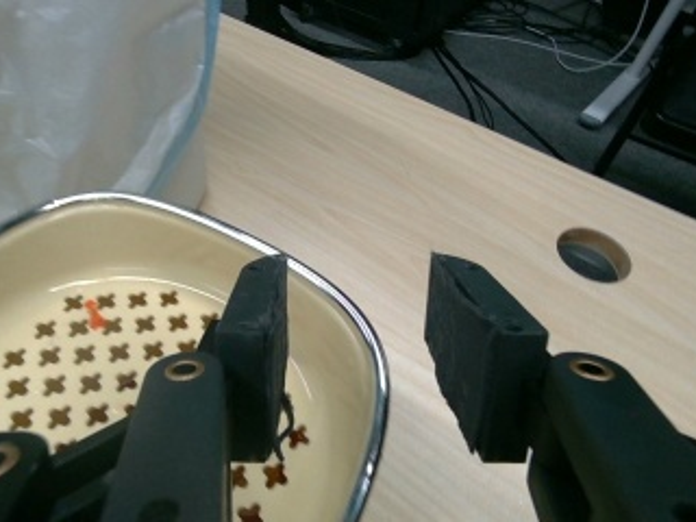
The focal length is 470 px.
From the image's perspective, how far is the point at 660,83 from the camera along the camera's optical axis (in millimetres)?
910

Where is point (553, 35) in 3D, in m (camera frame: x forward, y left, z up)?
(1.849, -0.780, 0.861)

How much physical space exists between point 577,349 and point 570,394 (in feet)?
0.823

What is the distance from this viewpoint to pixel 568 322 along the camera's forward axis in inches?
11.86

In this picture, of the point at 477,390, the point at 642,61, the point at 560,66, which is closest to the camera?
the point at 477,390

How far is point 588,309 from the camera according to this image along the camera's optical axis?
309mm

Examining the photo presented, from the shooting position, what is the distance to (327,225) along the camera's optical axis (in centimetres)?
33.4

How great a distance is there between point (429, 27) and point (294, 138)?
4.823ft

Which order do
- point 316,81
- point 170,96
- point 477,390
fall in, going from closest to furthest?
1. point 477,390
2. point 170,96
3. point 316,81

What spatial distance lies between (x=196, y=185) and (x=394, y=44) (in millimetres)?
1529

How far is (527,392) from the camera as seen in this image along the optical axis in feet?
0.252

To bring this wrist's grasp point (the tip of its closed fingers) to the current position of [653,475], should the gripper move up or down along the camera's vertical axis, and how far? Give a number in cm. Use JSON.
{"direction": "down", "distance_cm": 1.7}

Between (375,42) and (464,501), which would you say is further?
(375,42)

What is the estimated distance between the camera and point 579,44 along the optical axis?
181.6 centimetres

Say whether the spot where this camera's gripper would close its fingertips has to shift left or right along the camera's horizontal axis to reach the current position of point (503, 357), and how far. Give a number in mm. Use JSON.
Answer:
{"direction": "right", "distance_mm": 23}

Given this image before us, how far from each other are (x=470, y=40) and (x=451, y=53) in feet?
0.449

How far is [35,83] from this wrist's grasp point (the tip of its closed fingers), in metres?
0.143

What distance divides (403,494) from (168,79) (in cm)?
22.4

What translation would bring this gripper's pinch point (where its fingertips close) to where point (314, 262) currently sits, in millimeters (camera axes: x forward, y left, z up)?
(200, 24, 6)

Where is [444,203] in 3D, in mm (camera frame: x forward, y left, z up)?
(358, -71, 43)

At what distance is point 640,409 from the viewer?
0.063 m

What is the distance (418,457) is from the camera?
24.2 cm

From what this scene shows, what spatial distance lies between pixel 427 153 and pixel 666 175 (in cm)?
130.4

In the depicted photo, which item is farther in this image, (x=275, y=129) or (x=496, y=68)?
(x=496, y=68)

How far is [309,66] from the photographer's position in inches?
18.21

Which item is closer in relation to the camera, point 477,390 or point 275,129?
point 477,390

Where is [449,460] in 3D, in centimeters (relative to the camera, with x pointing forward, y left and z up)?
(24.2, -5.1, -10.1)
